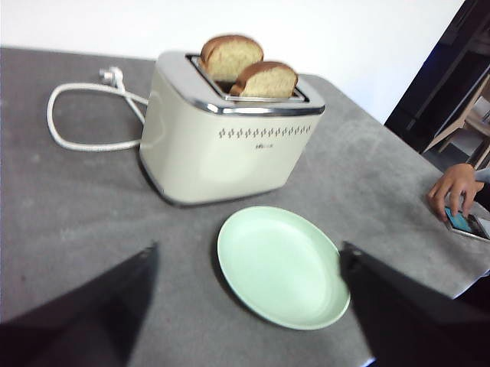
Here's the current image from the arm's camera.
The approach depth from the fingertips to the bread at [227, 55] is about 15.8 inches.
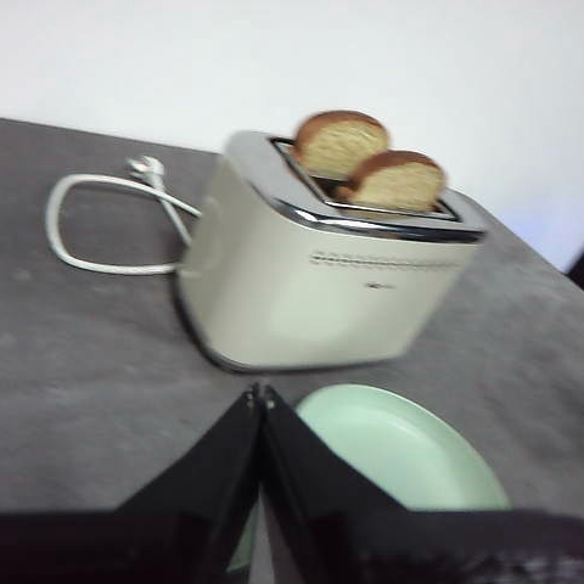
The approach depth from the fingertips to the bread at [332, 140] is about 15.3 inches.
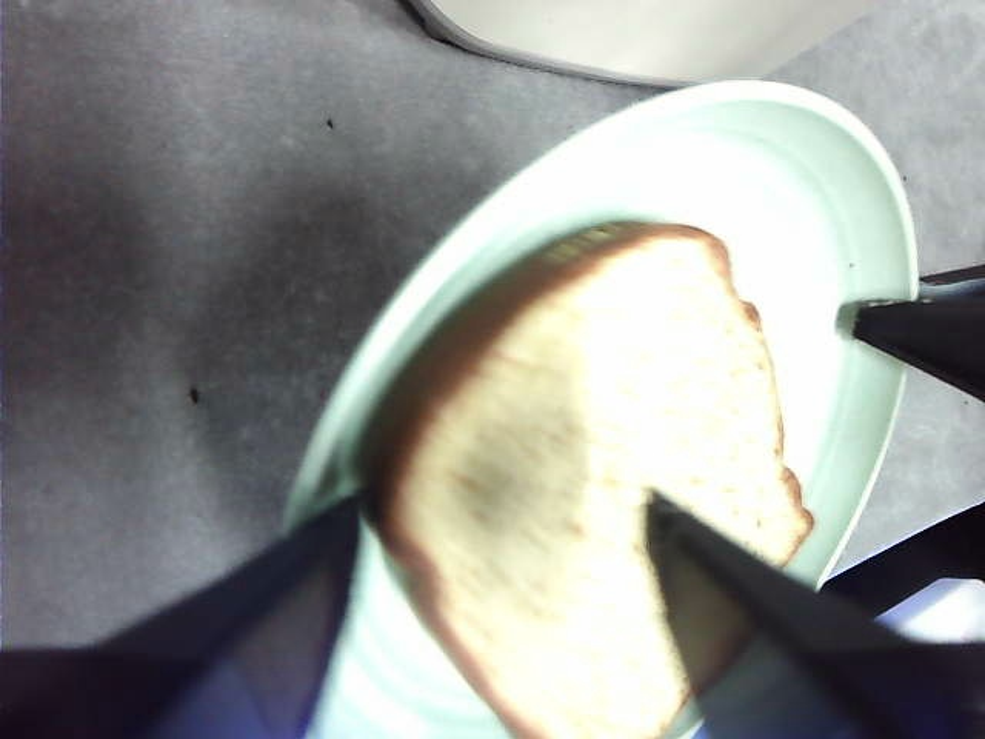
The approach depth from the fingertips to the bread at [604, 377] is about 0.9 inches.
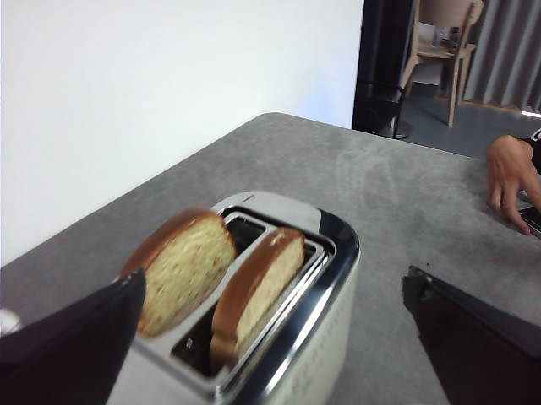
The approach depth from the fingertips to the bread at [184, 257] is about 5.9 inches.
